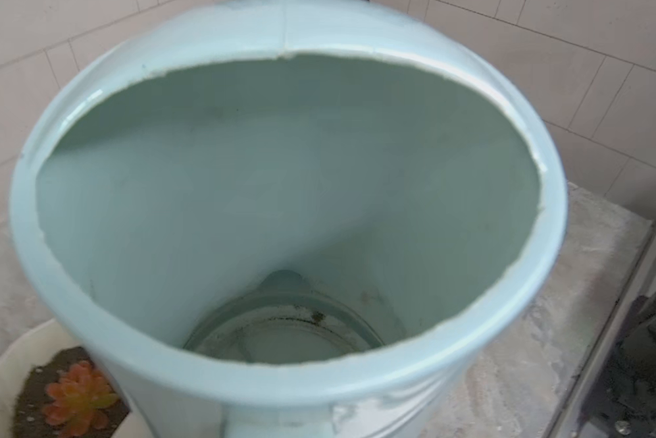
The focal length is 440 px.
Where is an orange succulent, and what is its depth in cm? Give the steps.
Pixel: (81, 394)
Edges: (60, 374), (95, 429)
Size in the image = sqrt((95 - 60)^2 + (429 - 374)^2) = 65 px
Actual size ≈ 6.0 cm
Distance from the camera = focal length * actual size / size in the image = 440 * 6.0 / 65 = 40.6 cm
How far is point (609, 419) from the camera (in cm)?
46.4
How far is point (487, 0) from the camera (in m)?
0.78
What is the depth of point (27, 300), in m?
0.57
